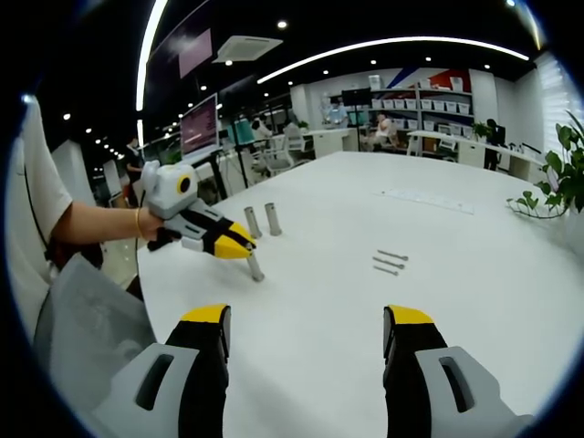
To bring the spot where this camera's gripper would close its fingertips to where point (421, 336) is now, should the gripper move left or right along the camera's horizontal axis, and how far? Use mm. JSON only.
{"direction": "right", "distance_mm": 71}

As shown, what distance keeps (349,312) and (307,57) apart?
528.2 centimetres

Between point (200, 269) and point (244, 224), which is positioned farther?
point (244, 224)

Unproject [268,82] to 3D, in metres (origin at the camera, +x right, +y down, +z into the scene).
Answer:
(-1.081, -4.687, 5.141)

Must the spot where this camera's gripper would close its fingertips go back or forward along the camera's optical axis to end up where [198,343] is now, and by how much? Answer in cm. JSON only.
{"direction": "back", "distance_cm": 3.8}

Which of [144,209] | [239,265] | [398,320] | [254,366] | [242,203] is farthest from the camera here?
[242,203]

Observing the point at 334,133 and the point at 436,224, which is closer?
the point at 436,224

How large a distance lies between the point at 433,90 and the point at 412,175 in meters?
4.808

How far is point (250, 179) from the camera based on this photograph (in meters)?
2.479

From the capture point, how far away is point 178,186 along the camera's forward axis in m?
0.220

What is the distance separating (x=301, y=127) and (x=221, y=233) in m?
4.561

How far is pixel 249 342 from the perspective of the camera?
18.6 centimetres

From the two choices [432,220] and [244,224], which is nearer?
[432,220]

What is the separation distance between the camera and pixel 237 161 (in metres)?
2.107

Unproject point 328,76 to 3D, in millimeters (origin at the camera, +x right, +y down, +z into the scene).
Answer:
(875, -4638, 4768)

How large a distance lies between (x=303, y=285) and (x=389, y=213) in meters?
0.257

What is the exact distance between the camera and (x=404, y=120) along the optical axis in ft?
13.249

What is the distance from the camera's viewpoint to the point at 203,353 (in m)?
0.080

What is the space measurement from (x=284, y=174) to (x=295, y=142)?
3.341 m

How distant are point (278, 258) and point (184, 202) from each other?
177 millimetres

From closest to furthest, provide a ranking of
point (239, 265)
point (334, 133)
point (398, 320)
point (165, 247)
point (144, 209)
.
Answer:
1. point (398, 320)
2. point (144, 209)
3. point (239, 265)
4. point (165, 247)
5. point (334, 133)

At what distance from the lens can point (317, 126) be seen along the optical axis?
5.811 m

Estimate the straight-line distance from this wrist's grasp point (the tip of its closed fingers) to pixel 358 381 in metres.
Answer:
0.100

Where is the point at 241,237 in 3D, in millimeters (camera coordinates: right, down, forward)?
(-83, 20, 259)

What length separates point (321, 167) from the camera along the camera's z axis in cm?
82.7

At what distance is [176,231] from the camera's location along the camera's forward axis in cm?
22.3

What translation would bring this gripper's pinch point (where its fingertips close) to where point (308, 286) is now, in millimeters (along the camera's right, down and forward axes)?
(7, 24, 130)
